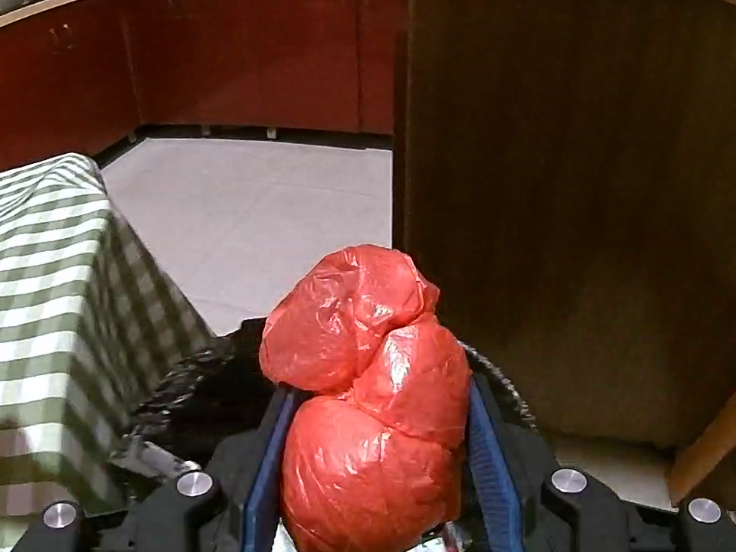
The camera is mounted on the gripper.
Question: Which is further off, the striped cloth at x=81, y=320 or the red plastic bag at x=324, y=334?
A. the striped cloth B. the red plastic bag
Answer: A.

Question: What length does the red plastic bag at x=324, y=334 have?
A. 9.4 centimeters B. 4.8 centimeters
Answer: B.

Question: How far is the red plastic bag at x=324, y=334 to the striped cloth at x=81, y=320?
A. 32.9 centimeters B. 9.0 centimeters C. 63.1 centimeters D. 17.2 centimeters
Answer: D.

